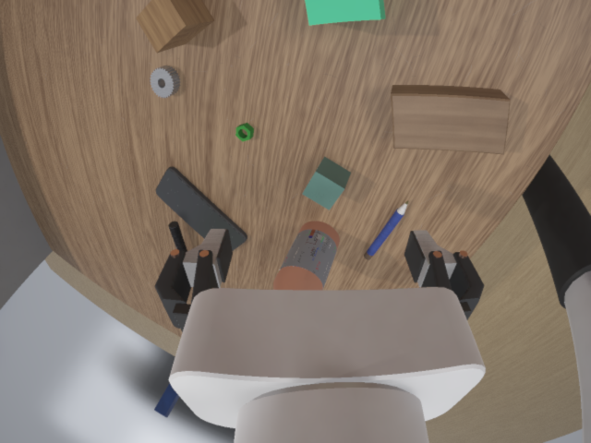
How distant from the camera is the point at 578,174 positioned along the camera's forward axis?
29.48 inches

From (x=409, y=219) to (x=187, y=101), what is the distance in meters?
0.26

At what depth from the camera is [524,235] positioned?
993 mm

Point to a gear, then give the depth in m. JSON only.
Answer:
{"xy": [161, 82], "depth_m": 0.277}

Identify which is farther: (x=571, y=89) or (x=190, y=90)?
(x=190, y=90)

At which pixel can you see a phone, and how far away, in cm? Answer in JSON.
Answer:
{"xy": [196, 207], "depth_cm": 38.1}

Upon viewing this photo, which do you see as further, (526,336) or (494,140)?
(526,336)

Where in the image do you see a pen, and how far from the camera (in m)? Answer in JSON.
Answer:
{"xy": [386, 231], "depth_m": 0.299}

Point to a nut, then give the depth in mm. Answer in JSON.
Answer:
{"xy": [242, 135], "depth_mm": 291}

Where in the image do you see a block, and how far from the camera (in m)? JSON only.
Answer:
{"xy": [327, 183], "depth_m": 0.263}

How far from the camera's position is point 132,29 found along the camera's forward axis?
24.8cm

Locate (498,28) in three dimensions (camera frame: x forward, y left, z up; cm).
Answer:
(15.3, -15.0, 14.3)

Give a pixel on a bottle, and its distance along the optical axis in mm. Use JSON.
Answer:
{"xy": [308, 258], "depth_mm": 292}

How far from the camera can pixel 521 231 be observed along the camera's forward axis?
98.9 centimetres

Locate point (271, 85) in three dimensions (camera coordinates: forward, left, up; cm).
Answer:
(25.1, 2.2, 12.3)

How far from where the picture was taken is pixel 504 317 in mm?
1304

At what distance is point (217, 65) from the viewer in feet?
0.83

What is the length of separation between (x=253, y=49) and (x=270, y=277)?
0.31 metres

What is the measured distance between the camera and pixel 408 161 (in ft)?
0.83

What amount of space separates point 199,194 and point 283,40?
8.58 inches

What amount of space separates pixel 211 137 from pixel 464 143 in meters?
0.25

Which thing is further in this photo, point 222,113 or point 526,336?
point 526,336

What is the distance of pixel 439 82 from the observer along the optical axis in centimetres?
20.0
